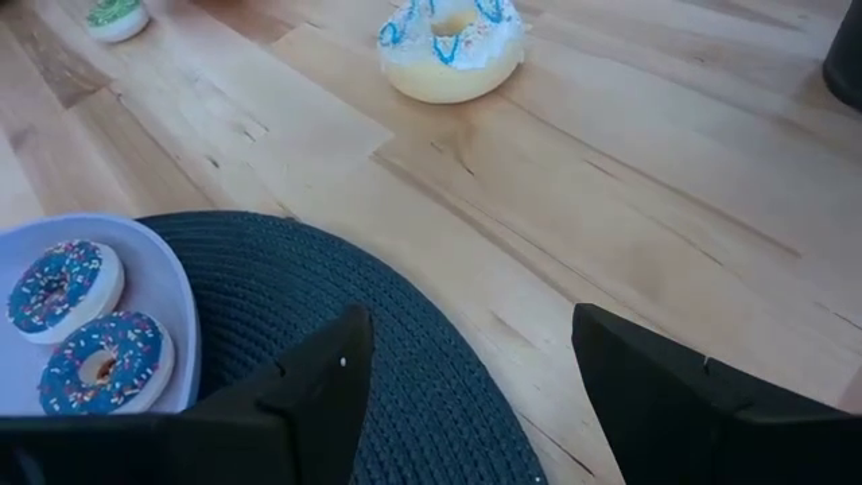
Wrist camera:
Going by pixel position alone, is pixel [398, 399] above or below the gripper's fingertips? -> Pixel [398, 399] appears below the gripper's fingertips in the camera image.
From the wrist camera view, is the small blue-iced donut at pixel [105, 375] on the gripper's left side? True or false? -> True
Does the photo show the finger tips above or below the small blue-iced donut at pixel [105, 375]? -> The finger tips appear above the small blue-iced donut at pixel [105, 375] in the photo.
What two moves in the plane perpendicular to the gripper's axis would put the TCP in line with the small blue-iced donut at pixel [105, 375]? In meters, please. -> You'd move 0.138 m to the left and 0.052 m down.
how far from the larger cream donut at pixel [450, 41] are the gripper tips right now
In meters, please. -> Distance is 0.166 m.
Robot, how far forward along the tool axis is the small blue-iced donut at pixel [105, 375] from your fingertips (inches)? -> Estimated 1.8 in.
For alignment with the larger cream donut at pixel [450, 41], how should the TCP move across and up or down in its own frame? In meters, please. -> In gripper coordinates, pointing the fingers straight at the larger cream donut at pixel [450, 41] calls for a shift of 0.002 m to the left and 0.074 m up.
